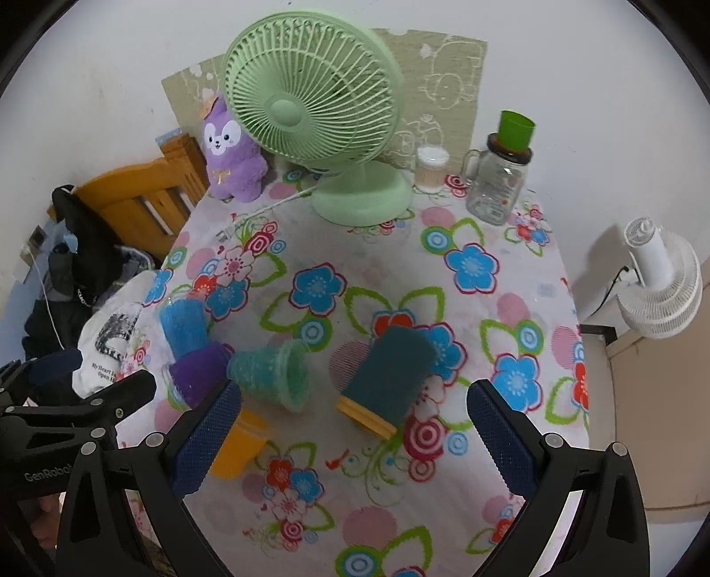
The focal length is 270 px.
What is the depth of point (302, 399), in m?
0.281
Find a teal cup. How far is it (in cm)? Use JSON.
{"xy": [386, 377], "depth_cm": 25.1}
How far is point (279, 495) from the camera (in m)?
0.242
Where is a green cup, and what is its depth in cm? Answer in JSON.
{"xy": [271, 374], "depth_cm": 24.6}
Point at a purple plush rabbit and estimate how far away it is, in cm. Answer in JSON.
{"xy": [231, 151], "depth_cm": 39.2}
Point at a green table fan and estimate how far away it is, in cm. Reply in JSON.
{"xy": [319, 116], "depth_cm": 22.1}
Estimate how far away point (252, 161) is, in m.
0.422
